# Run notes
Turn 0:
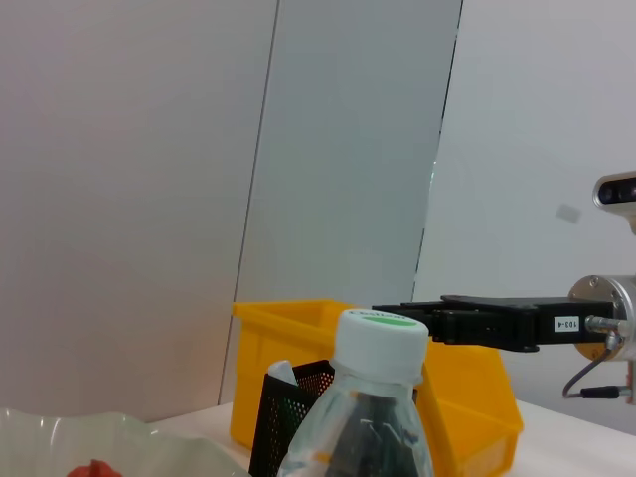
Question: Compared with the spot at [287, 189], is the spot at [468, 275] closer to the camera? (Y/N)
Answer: N

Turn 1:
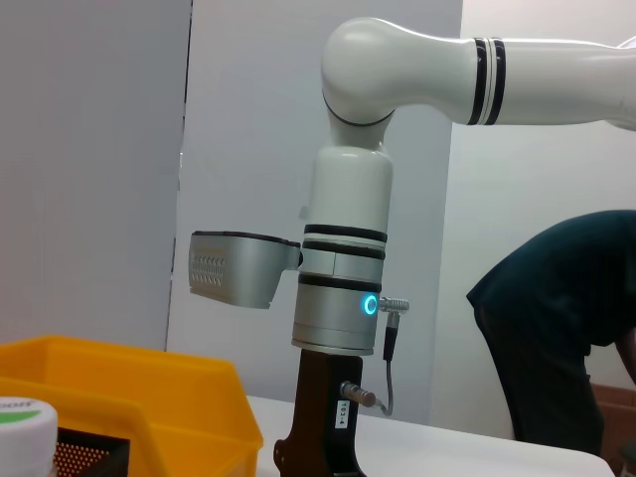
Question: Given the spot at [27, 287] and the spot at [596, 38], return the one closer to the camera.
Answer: The spot at [27, 287]

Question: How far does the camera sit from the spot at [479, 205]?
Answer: About 2551 mm

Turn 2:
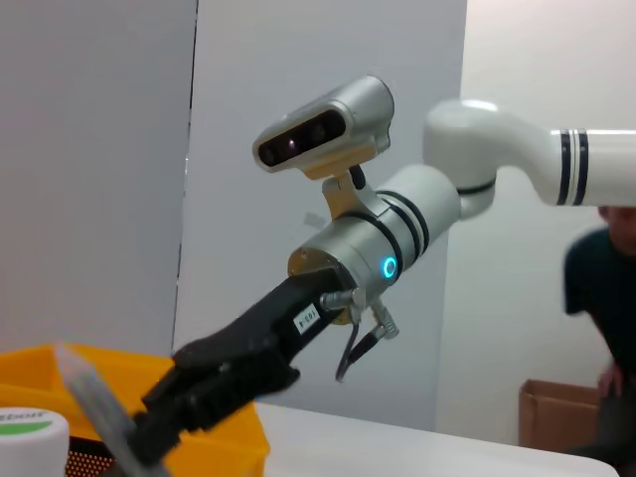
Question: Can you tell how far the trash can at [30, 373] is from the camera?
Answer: About 521 mm

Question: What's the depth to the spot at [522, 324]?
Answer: About 2583 mm

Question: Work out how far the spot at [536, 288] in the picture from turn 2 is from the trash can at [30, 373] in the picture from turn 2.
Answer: About 2371 mm

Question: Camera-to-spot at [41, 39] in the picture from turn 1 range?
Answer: About 619 mm

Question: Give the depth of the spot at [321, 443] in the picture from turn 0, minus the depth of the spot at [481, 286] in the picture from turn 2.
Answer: -2397 mm

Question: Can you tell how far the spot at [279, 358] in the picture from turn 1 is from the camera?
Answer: About 901 mm

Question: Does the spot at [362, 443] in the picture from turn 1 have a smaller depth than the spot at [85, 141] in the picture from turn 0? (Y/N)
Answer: N

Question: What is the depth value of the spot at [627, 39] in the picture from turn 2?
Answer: About 2371 mm

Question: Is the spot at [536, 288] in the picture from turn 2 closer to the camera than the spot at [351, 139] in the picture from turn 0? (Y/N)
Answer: N

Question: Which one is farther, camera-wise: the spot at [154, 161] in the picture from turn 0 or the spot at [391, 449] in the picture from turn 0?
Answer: The spot at [154, 161] in the picture from turn 0

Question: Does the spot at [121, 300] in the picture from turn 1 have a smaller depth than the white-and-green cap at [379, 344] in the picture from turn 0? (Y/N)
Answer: N

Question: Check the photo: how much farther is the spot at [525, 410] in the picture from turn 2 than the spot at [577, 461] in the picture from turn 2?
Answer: About 1750 mm

